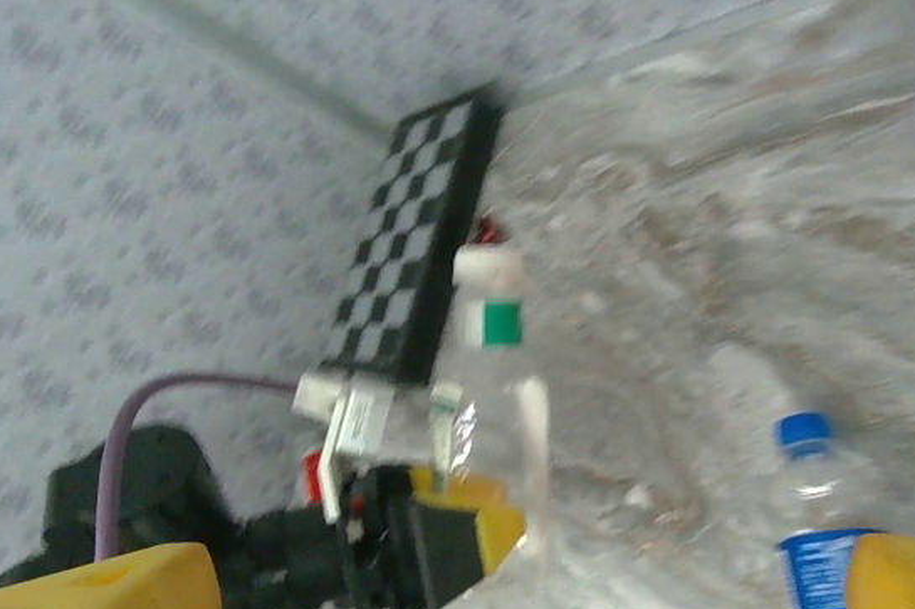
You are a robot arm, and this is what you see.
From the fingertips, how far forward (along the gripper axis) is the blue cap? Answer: In the pointing direction, the distance still to close between the jaws and the blue cap is 248 millimetres.
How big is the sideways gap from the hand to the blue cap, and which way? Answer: Laterally, the blue cap lies away from the gripper tips by 166 millimetres to the right.
